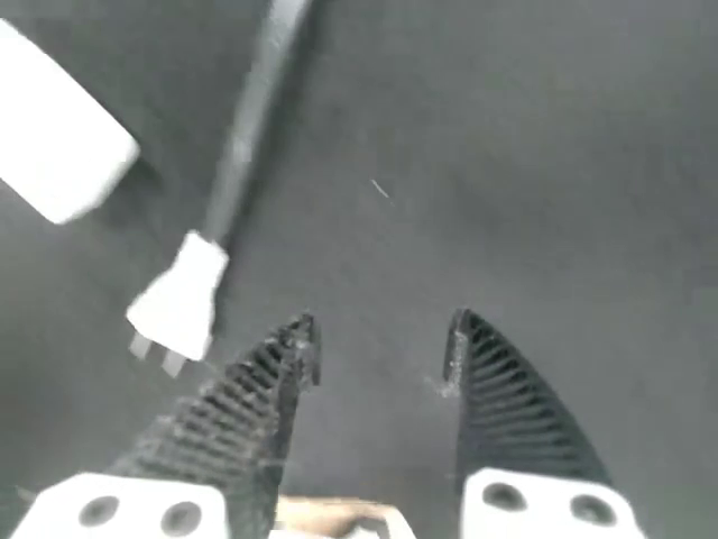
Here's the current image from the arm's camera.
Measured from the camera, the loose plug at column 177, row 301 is 17.8 cm away.
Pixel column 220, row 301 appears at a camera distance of 17.9 cm.
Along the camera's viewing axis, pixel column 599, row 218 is 16.2 cm out.
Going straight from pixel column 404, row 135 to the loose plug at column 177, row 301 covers 9.6 cm.
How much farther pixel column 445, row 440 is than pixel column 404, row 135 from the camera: 4.7 cm.
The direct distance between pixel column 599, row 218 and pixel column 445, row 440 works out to 10.1 cm.
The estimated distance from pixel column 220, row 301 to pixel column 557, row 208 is 11.6 cm.
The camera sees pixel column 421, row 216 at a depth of 16.4 cm.
